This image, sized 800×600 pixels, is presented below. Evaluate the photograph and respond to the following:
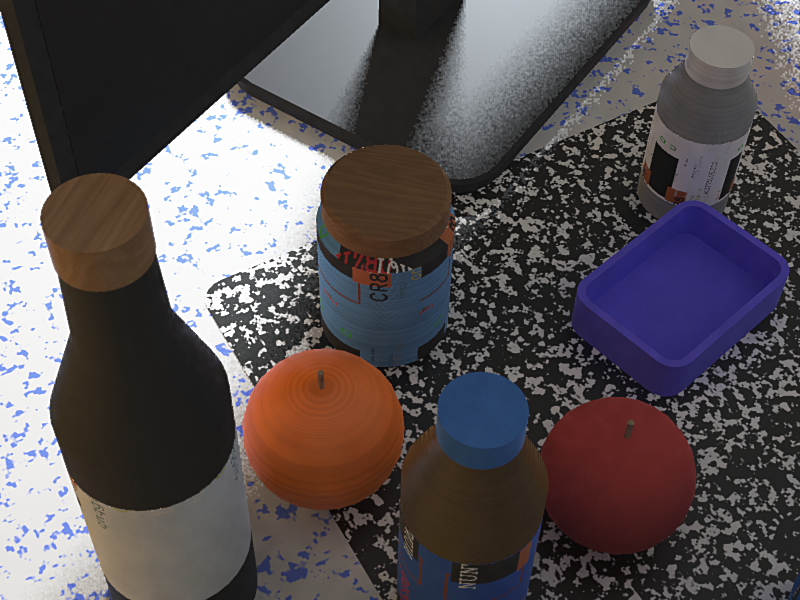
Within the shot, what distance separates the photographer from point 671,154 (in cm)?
64.5

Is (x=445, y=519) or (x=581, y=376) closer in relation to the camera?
(x=445, y=519)

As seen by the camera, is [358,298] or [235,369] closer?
[358,298]

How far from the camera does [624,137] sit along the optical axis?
0.72 meters

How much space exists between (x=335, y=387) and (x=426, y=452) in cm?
9.4

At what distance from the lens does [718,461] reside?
0.59 meters

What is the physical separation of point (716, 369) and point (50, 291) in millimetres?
323

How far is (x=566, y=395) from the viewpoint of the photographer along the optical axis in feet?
2.01

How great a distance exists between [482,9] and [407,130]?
10.9 cm

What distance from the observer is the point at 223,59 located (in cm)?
56.8

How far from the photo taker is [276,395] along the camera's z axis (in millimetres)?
538

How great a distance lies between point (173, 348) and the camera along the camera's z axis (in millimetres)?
410

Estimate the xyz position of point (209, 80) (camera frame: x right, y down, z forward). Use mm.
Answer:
(-82, -94, 566)

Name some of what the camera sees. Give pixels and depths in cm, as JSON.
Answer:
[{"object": "bottle", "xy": [142, 408], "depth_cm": 41.1}]

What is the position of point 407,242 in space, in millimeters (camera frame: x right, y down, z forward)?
(3, -24, 549)

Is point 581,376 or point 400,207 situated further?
point 581,376

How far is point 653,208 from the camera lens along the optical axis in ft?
2.23

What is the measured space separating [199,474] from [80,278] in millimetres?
97
